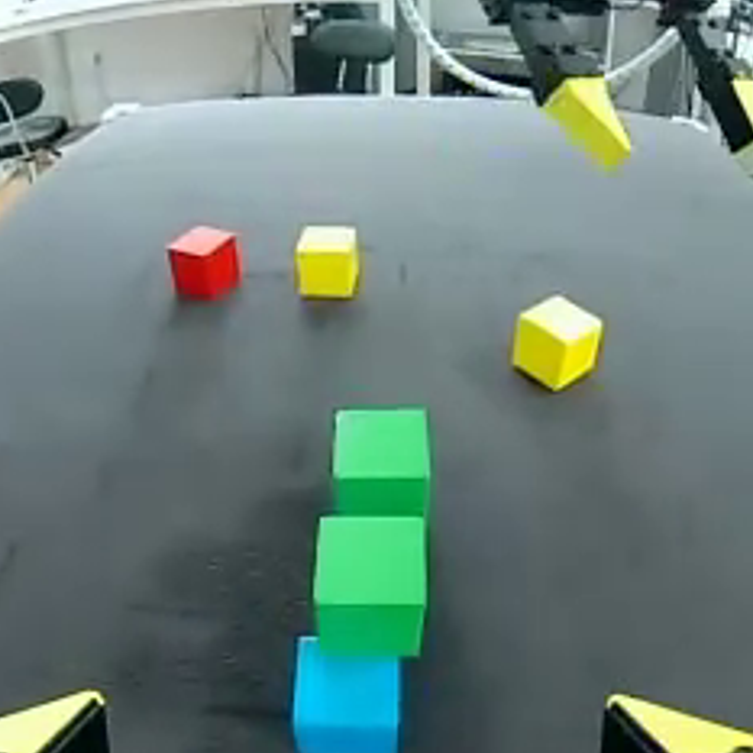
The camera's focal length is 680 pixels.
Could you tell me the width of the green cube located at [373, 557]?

I'd estimate 3.0 cm.

